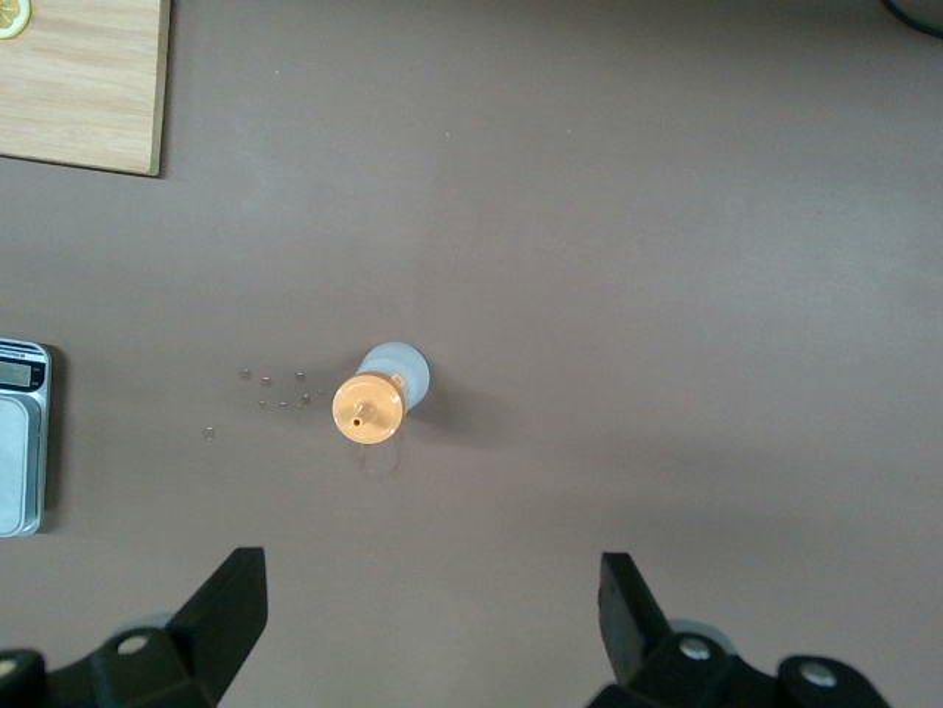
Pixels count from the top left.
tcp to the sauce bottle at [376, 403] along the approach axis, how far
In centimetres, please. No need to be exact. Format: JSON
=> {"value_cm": 26}
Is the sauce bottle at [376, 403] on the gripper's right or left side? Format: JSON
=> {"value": "left"}
